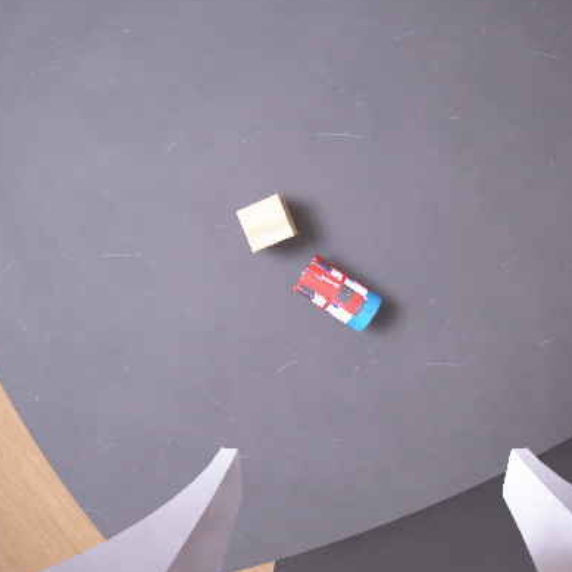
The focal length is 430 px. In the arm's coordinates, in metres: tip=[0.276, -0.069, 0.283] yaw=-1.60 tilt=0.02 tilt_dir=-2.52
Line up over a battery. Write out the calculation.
Battery: at (338, 293)
Where the gripper would land: (348, 302)
Error right in the picture ≈ -0.007 m
Error up in the picture ≈ 0.007 m
Picture right, in the arm's axes = (cos(yaw), sin(yaw)) = (cos(-1.60), sin(-1.60)) = (-0.029, -1.000)
Picture up, in the arm's axes = (-sin(yaw), cos(yaw)) = (1.000, -0.029)
Move = error right × picture right + error up × picture up = -0.007 × (-0.029, -1.000) + 0.007 × (1.000, -0.029) = (0.007, 0.007) m
Target = tip + move = (0.276, -0.069) + (0.007, 0.007) = (0.283, -0.062) m
Length of the move = √(0.007² + 0.007²) = 0.010 m
Lined up to begin with (within 0.02 m)? 0.010 < 0.02, so yes
